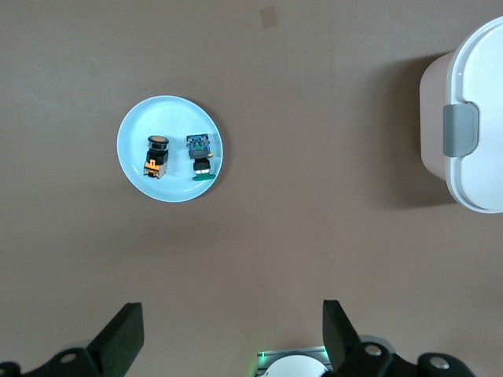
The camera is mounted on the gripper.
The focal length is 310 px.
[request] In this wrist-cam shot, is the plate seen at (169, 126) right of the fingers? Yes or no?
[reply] No.
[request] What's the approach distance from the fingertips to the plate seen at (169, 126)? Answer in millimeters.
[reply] 381 millimeters.
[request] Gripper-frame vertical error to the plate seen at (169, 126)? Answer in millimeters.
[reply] Up: 144 millimeters.
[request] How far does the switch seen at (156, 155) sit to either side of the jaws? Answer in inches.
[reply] Left: 6.1 inches.
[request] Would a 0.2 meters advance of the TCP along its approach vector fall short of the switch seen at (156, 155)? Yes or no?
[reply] Yes.
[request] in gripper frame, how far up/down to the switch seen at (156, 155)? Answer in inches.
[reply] Up: 3.6 inches.
